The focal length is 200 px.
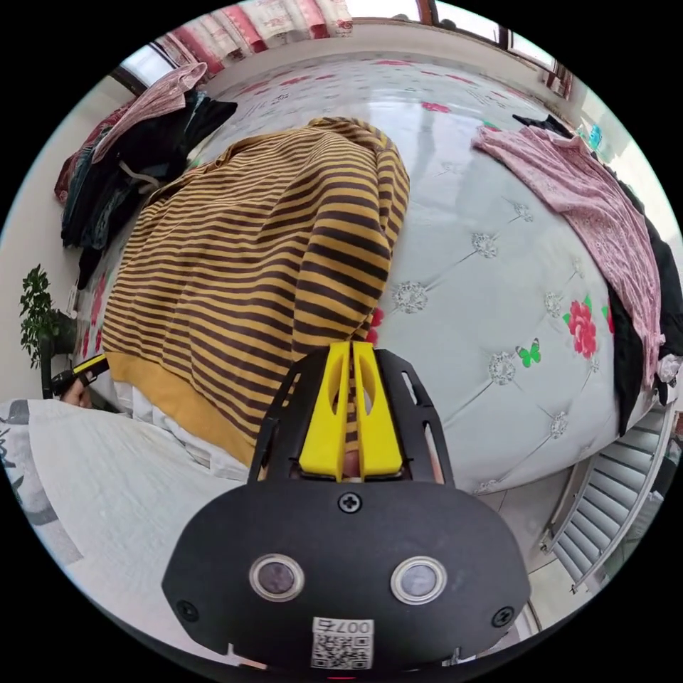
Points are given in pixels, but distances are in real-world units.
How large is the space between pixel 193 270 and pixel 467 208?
444 mm

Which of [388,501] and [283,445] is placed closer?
[388,501]

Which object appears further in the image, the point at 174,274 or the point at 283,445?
the point at 174,274

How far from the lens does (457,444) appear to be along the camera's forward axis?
18.9 cm

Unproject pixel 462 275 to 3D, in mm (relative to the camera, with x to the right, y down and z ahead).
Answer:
(152, -88, 209)

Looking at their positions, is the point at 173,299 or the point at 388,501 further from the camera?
the point at 173,299

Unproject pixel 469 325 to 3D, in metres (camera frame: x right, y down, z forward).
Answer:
(0.152, -0.026, 0.202)

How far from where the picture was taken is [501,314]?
196 mm

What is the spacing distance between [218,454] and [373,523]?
11.24 inches

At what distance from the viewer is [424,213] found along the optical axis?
0.22m

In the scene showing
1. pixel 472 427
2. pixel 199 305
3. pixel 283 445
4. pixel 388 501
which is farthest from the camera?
pixel 199 305

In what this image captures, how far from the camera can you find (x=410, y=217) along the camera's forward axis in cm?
22.7

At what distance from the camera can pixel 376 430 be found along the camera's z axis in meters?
0.07

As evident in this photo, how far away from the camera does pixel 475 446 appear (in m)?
0.18

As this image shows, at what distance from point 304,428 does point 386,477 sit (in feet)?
0.11

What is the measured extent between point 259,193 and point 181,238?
0.573ft

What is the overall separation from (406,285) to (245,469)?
1.044 feet

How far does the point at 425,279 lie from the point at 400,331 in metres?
0.07

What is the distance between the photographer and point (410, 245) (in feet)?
0.73

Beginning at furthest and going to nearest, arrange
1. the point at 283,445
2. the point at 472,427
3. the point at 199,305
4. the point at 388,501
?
the point at 199,305, the point at 472,427, the point at 283,445, the point at 388,501

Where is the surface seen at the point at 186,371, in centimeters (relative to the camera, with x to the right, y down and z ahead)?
(-23.5, 3.6, 25.3)

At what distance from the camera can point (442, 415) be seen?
0.644 ft

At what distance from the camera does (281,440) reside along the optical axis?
0.07m
